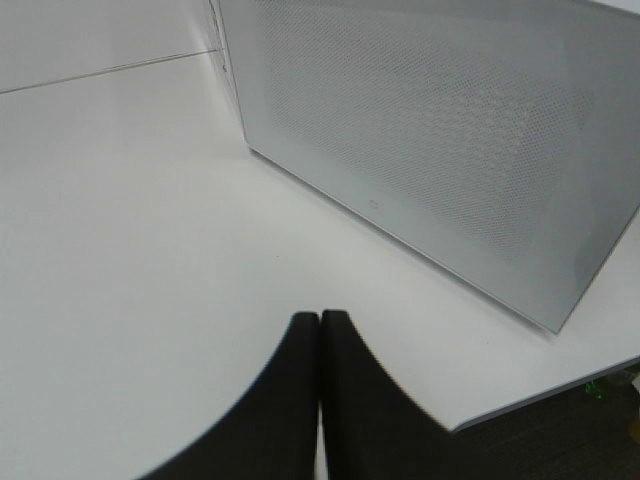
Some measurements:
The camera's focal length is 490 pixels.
<question>What distance is point column 60, row 451 from the camera at? Use a full sentence.</question>
<answer>The z-distance from the camera to point column 60, row 451 is 34.6cm.</answer>
<question>Which is farther away in this picture, point column 598, row 302 or point column 486, row 156? Use a full sentence.</question>
<answer>Depth comparison of point column 598, row 302 and point column 486, row 156: the farther is point column 598, row 302.</answer>
<question>Is point column 406, row 389 at less than 90cm from the camera? (Y/N)</question>
<answer>Y</answer>
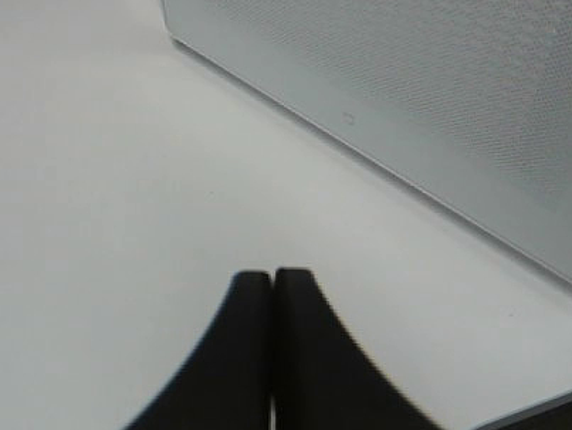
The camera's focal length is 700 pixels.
<question>What distance is point column 134, row 285 from the camera at? Use a full sentence.</question>
<answer>The z-distance from the camera to point column 134, row 285 is 41.3cm.</answer>
<question>Which is farther away in this picture, point column 118, row 254 or point column 148, row 50? Use a full sentence.</question>
<answer>Depth comparison of point column 118, row 254 and point column 148, row 50: the farther is point column 148, row 50.</answer>
<question>Is point column 256, row 159 at less than 71cm from the camera? (Y/N)</question>
<answer>Y</answer>
